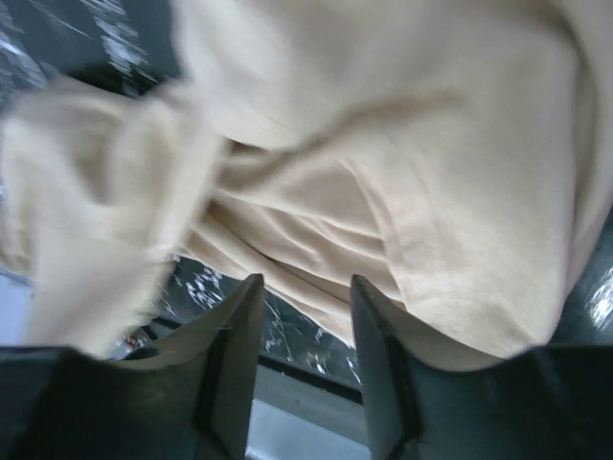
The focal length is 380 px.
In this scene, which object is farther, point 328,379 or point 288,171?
point 328,379

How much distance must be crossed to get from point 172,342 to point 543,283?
159 mm

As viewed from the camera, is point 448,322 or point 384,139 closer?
point 384,139

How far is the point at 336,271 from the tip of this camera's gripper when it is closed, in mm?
86

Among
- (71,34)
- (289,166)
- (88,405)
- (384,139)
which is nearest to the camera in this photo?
(88,405)

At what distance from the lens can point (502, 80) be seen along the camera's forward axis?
0.448 ft

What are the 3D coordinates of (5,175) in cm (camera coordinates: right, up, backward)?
(-20.9, 4.0, -25.4)

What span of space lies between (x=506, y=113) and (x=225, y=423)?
143 mm

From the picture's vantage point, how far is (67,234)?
0.774 ft

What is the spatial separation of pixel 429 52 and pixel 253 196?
11.1cm

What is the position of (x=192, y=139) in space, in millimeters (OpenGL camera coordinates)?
(-59, 47, -187)

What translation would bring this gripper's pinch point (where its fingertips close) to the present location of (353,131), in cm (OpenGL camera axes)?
(2.1, 6.4, -1.6)

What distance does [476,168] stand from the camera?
0.534 feet

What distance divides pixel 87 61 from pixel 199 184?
4.40 inches

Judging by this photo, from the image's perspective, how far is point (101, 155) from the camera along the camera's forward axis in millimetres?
208

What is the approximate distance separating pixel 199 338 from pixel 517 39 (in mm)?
138

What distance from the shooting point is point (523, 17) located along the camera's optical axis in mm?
122

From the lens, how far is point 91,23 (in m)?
0.20

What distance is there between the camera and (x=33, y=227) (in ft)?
0.86

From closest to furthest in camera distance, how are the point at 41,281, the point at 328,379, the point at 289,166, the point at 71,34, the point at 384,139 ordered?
1. the point at 384,139
2. the point at 289,166
3. the point at 71,34
4. the point at 41,281
5. the point at 328,379

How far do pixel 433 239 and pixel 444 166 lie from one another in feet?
0.14

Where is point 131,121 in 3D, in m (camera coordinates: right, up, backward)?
(-0.094, 0.060, -0.196)

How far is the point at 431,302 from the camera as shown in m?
0.21

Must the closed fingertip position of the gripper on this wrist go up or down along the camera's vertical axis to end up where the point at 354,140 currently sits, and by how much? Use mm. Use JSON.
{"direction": "up", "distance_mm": 61}

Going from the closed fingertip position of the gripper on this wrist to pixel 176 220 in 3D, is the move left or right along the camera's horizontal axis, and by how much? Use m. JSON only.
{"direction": "left", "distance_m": 0.071}

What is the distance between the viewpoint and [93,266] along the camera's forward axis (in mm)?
234

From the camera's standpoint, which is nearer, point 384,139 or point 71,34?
point 384,139
